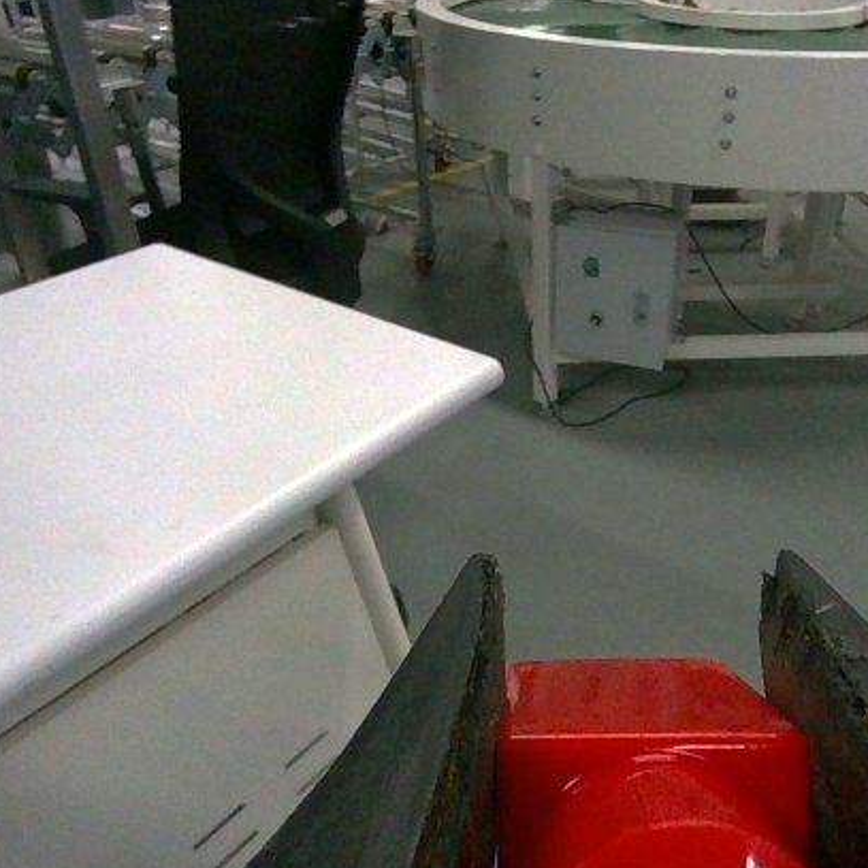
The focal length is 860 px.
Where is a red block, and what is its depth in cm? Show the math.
Location: (653, 781)
Edges: (500, 784), (809, 784)
Apparent size = 809 - 500 = 309 px
Physical size: about 2.9 cm
Depth = focal length * physical size / apparent size = 860 * 2.9 / 309 = 8.1 cm
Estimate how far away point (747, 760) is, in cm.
7.9
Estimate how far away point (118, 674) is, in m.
0.615
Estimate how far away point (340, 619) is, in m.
0.780
